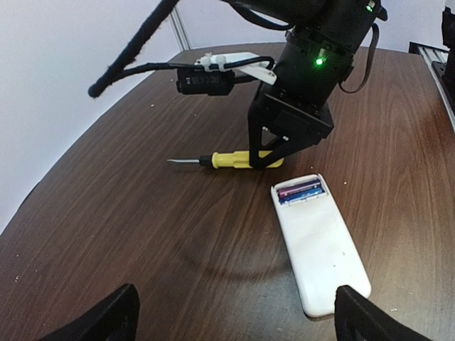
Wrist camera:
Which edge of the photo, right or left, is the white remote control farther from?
left
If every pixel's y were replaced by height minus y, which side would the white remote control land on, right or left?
right
